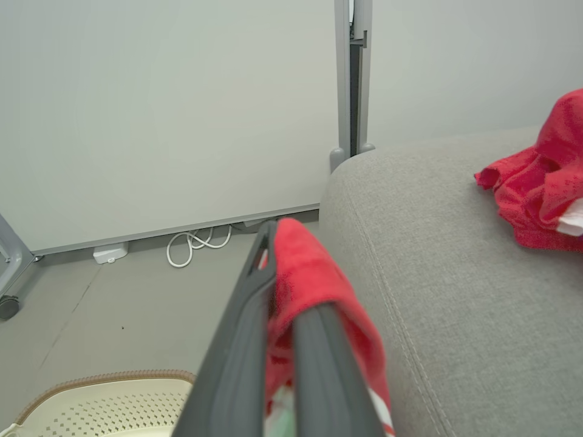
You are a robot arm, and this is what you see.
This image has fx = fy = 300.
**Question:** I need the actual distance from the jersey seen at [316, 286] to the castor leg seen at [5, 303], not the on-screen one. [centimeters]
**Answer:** 103.9 cm

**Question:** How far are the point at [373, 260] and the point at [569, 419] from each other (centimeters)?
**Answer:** 18.6 cm

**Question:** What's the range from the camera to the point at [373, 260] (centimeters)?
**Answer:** 31.9 cm

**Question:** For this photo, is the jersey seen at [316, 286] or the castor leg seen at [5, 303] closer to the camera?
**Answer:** the jersey

